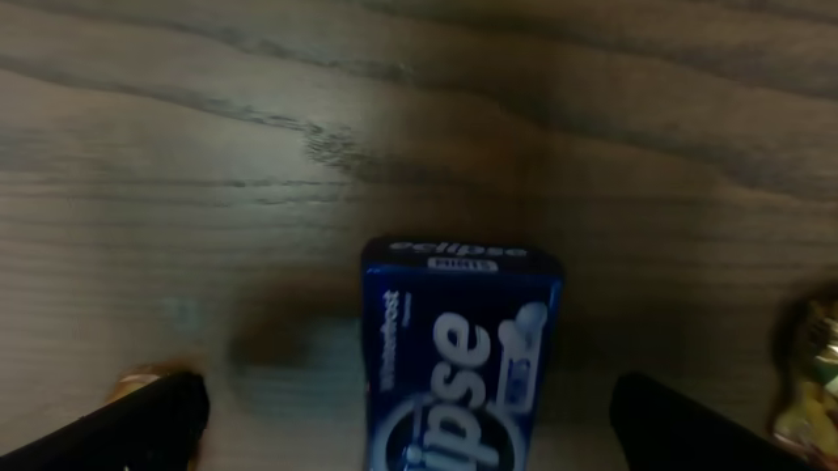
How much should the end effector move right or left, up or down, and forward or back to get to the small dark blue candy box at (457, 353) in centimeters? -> right by 0.8, up by 1.6 and back by 1.1
